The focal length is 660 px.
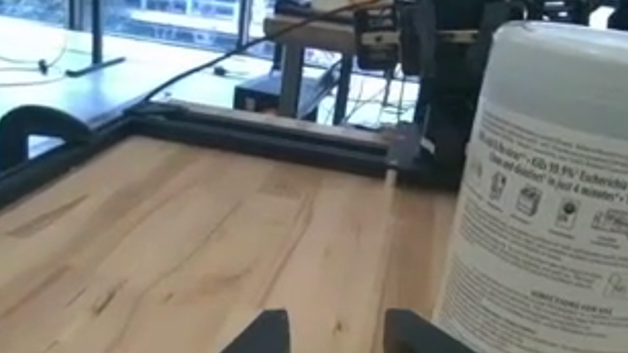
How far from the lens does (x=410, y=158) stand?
0.75 m

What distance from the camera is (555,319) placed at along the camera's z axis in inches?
10.29

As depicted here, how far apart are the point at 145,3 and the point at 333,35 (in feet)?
10.51

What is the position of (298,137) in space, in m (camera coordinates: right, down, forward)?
(-0.019, -0.046, 0.803)

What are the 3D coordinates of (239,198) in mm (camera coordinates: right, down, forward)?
(-72, 22, 634)

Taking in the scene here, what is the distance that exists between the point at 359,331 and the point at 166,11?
4.70m

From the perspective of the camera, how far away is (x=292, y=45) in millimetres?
2039

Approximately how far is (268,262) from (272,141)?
273 mm

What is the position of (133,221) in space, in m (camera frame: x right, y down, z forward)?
(-0.155, 0.039, 0.558)

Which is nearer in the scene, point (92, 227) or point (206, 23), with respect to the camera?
point (92, 227)

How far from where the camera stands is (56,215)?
0.55 m

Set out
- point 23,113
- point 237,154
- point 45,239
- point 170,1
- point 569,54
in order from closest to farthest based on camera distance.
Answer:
point 569,54 < point 45,239 < point 23,113 < point 237,154 < point 170,1

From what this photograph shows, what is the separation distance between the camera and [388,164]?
0.73 m

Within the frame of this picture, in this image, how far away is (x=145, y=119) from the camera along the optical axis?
0.79 meters

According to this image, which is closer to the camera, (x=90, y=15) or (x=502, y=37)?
(x=502, y=37)

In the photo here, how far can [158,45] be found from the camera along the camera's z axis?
4.92 m

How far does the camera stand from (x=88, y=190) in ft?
2.00

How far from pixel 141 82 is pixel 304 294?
420.5 centimetres

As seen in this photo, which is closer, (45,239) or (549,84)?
(549,84)

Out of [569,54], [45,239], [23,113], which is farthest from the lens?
[23,113]

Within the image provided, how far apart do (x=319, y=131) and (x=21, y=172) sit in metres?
0.38

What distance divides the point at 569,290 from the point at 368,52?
14.64 inches

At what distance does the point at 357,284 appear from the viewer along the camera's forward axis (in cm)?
50.0
